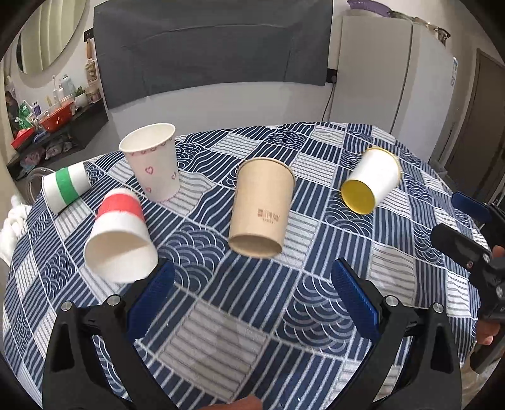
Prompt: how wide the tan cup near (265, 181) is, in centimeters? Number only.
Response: 5.1

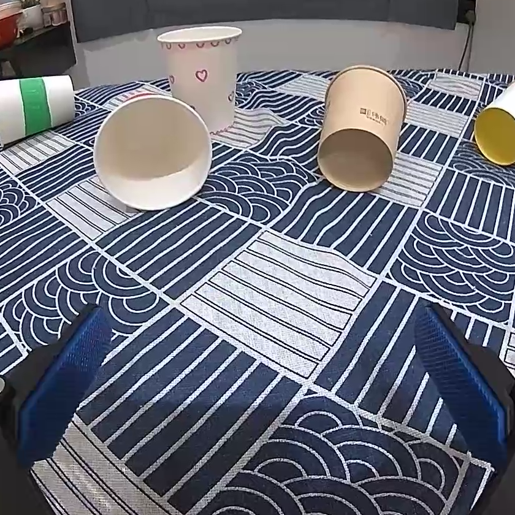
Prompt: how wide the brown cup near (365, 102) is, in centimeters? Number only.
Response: 5.1

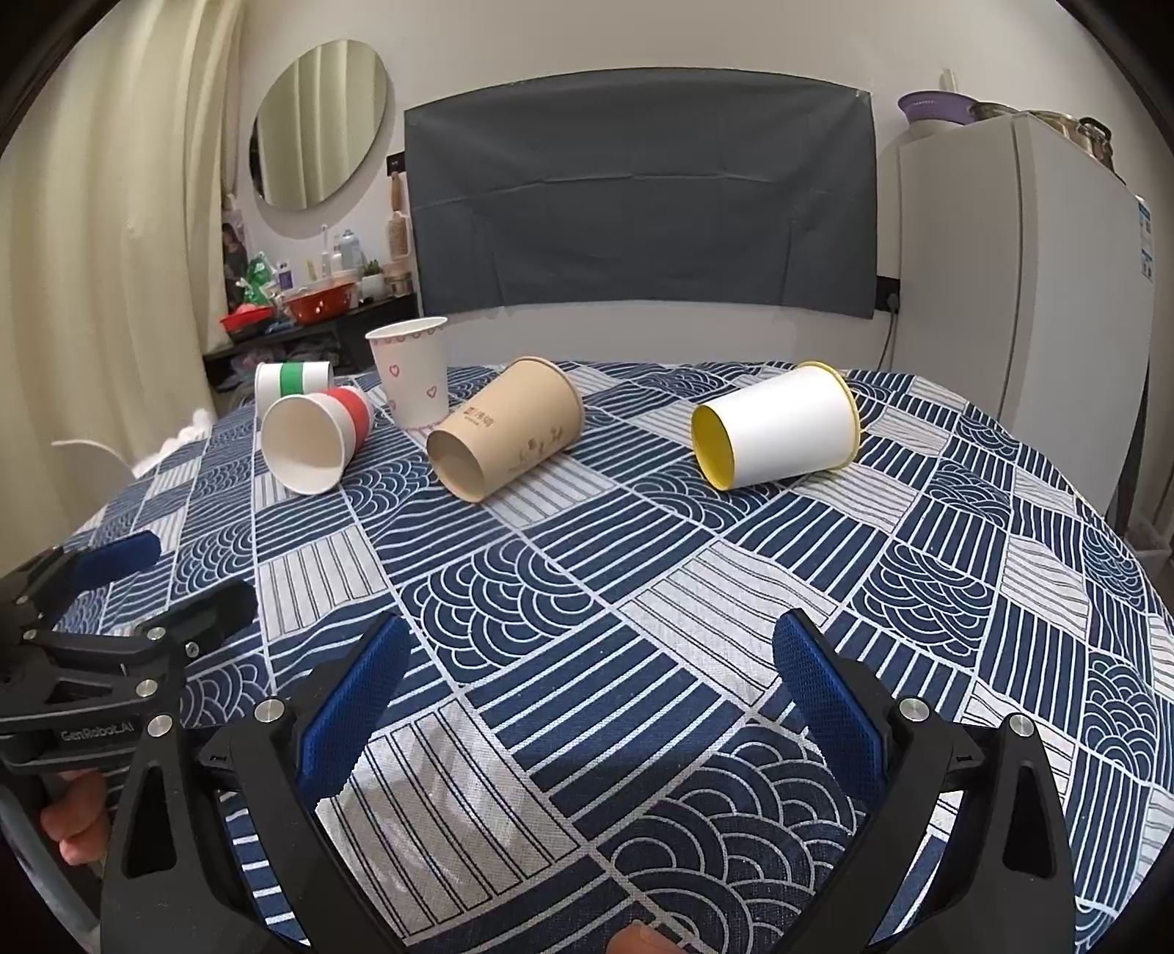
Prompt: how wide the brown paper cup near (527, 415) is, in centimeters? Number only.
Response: 5.6

